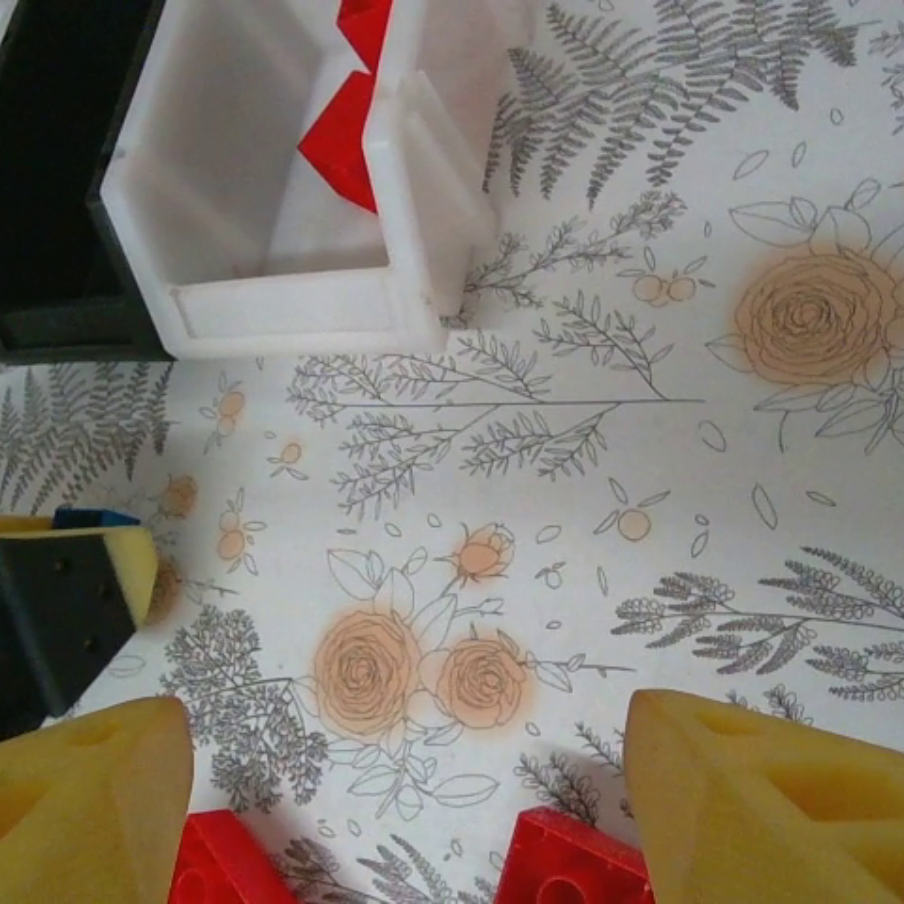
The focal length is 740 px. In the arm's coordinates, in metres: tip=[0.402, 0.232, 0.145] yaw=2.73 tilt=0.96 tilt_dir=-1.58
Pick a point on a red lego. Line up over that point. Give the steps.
Red lego: at (564, 861)
Where the gripper would land: (637, 751)
Gap right in the picture ≈ -0.016 m
Gap up in the picture ≈ -0.026 m
Picture right, in the arm's axes = (cos(yaw), sin(yaw)) = (cos(2.73), sin(2.73)) = (-0.916, 0.400)
Picture up, in the arm's axes = (-sin(yaw), cos(yaw)) = (-0.400, -0.916)
Move = gap right × picture right + gap up × picture up = -0.016 × (-0.916, 0.400) + (-0.026) × (-0.400, -0.916) = (0.025, 0.017) m
New position = tip + move = (0.402, 0.232) + (0.025, 0.017) = (0.427, 0.249) m
Distance to move = √(0.025² + 0.017²) = 0.030 m
Lined up already (within 0.02 m)? 0.030 ≥ 0.02, so no
